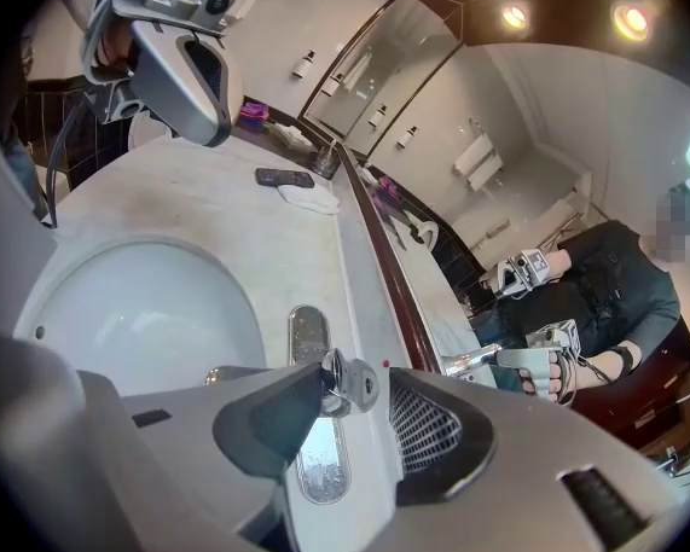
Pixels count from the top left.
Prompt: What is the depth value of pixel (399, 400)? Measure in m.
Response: 0.093

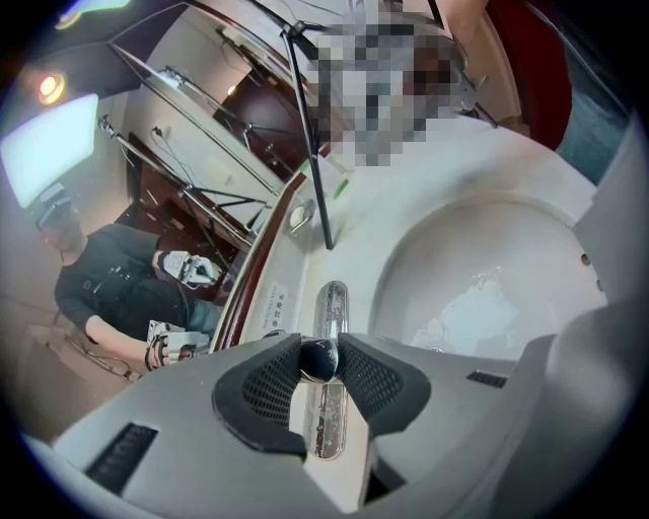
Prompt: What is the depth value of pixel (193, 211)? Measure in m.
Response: 0.512

